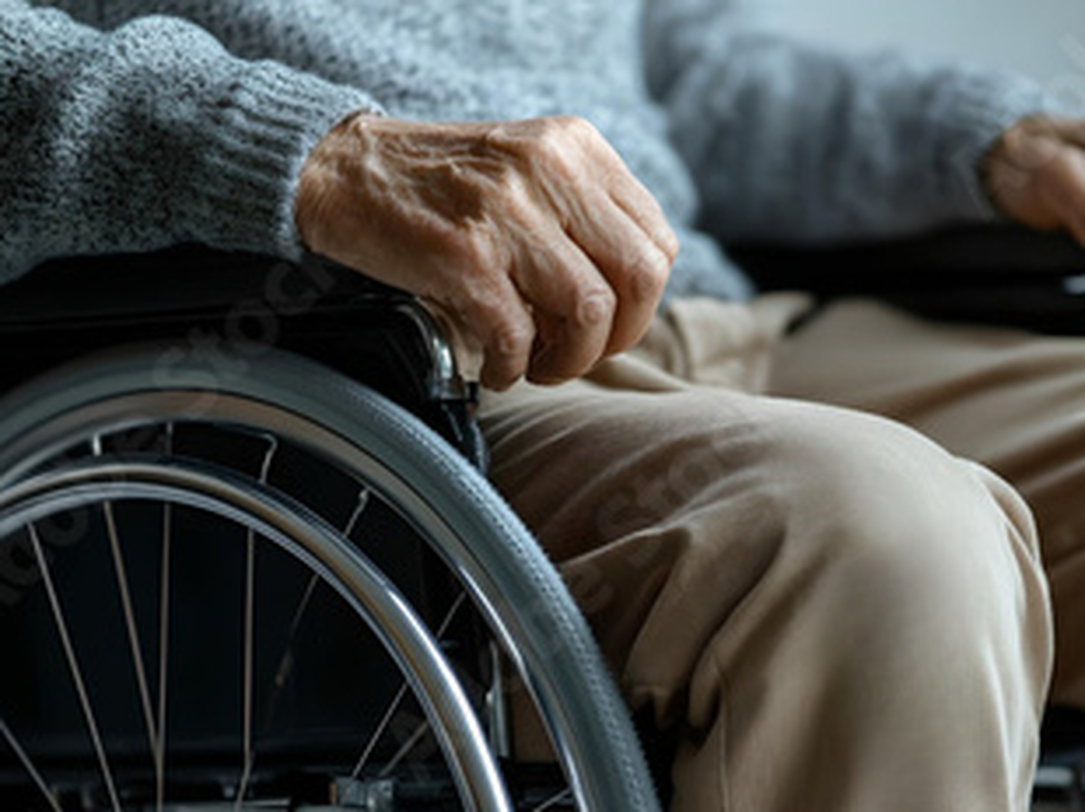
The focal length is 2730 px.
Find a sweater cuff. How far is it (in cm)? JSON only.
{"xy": [264, 155], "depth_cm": 115.6}
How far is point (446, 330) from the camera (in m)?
1.16
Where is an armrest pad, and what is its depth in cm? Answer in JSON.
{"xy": [113, 295], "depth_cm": 120.4}
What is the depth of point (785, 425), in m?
1.18
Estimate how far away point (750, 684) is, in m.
1.11
